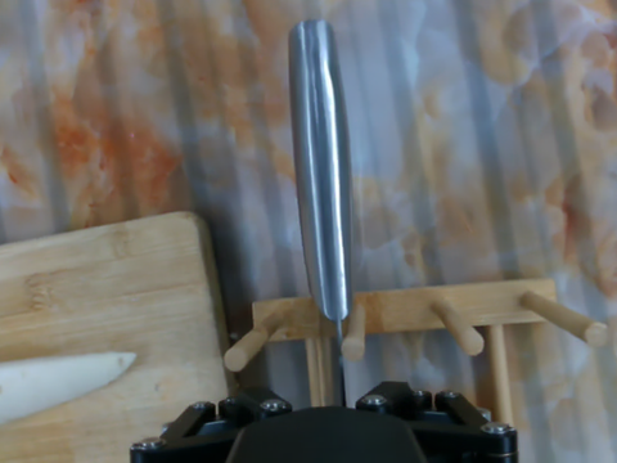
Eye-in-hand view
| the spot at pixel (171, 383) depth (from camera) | 0.309 metres |
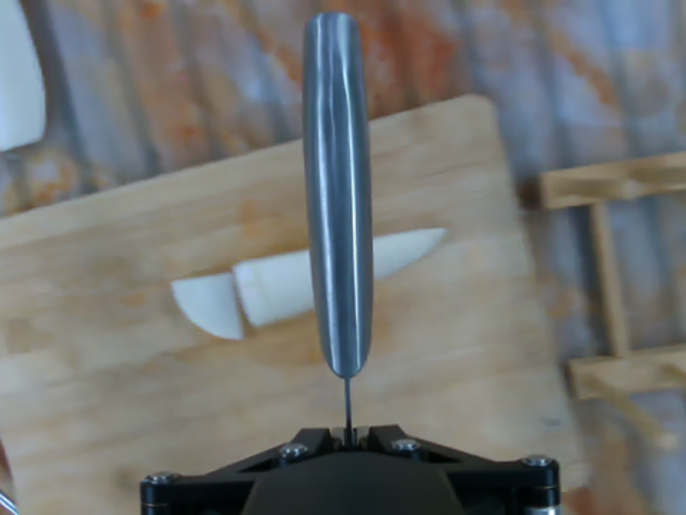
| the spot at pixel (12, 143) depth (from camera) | 0.375 metres |
